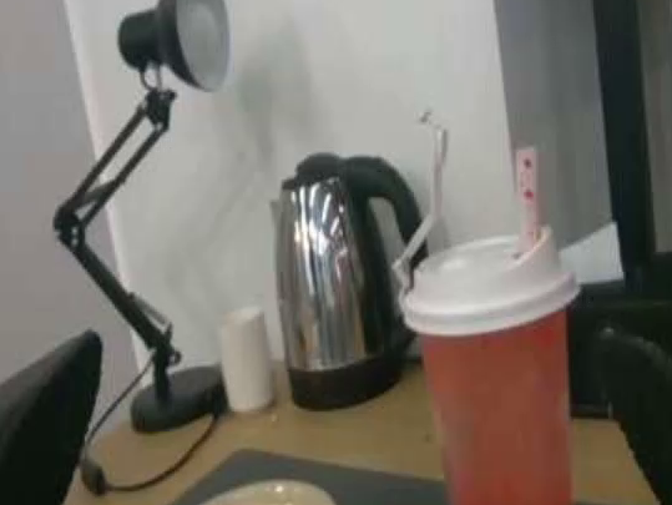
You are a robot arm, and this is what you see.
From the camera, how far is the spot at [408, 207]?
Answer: Approximately 0.746m.
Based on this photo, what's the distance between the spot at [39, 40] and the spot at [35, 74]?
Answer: About 0.051m.
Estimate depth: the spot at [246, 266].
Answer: The camera is 1.030m from the spot at [246, 266].
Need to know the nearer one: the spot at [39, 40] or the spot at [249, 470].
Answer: That would be the spot at [249, 470].
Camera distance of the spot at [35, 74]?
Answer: Approximately 1.155m.
